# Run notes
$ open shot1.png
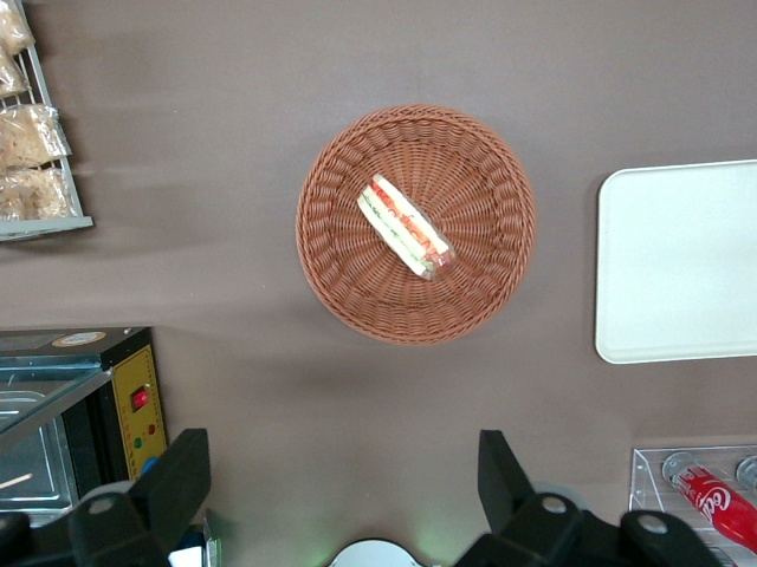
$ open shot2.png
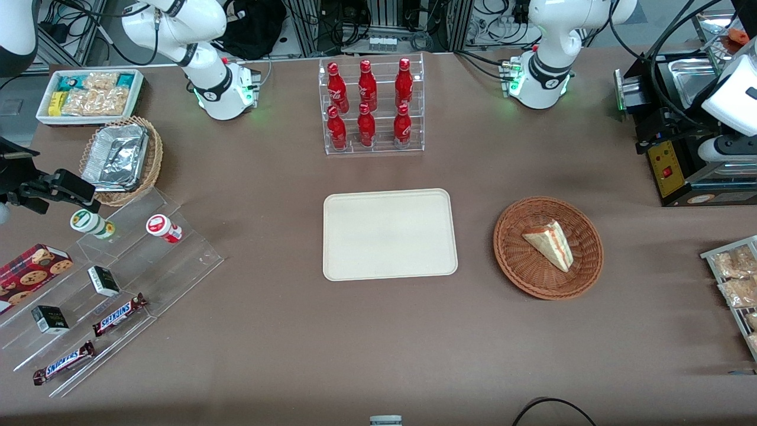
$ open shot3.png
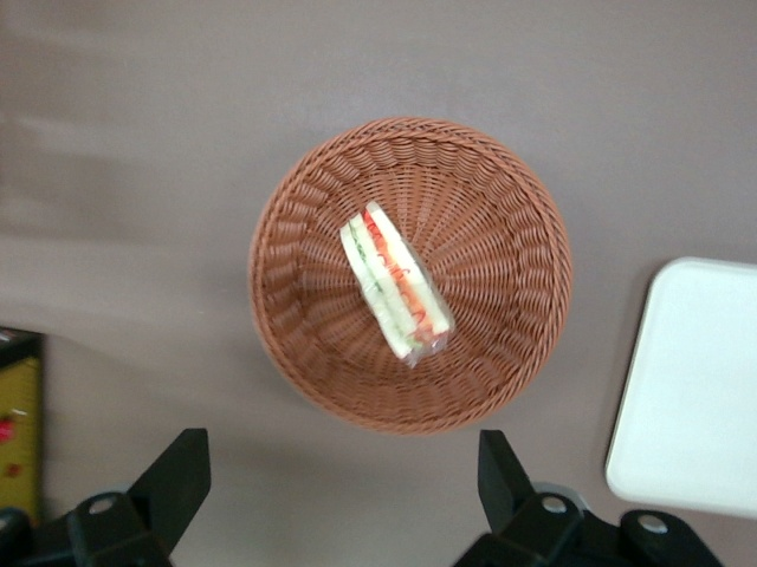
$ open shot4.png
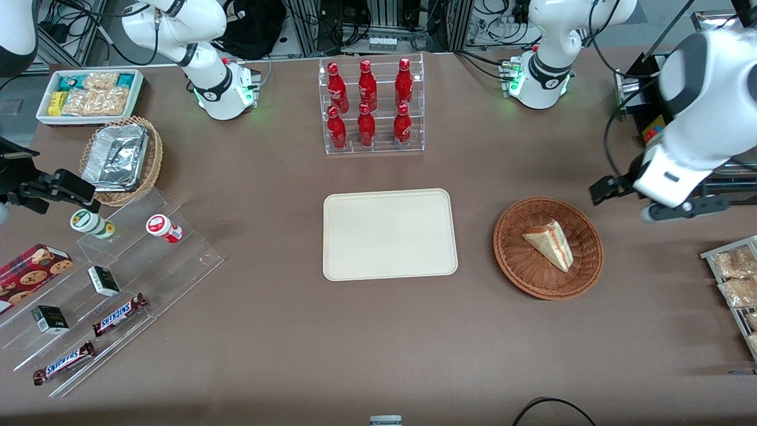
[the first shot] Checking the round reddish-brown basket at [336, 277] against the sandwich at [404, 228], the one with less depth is the sandwich.
